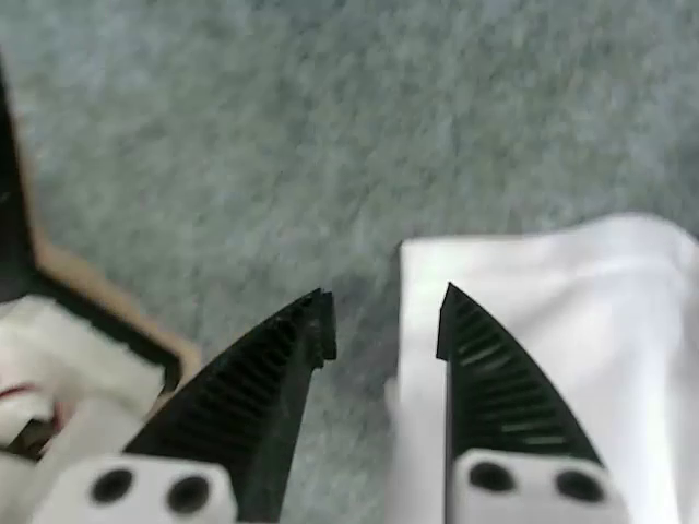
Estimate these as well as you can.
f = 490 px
the surface at (44,110) z distance from camera (m) = 0.144
Euclidean distance the surface at (546,219) to the surface at (218,407) (m) = 0.106
the surface at (170,499) distance from the surface at (296,332) (m) = 0.051
farther item, the surface at (218,407) vs the surface at (546,219) = surface at (546,219)
sensor-to-surface at (109,153) distance (m) = 0.149
measured depth of the surface at (289,348) (m) = 0.114
larger camera distance the surface at (170,499) or the surface at (296,332) = surface at (296,332)
